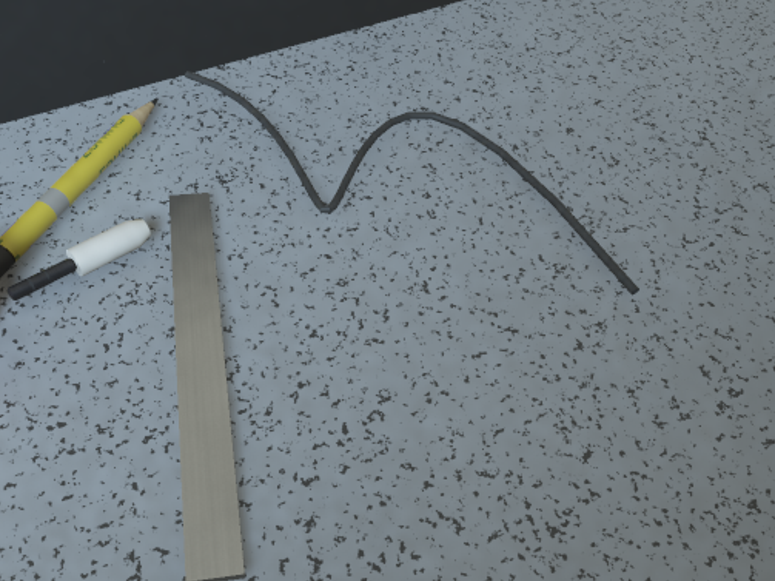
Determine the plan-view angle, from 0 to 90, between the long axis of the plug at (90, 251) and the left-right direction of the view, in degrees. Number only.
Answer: 44
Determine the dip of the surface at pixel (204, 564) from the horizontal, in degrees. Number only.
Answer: 0
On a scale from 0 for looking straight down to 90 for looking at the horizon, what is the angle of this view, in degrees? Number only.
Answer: 42
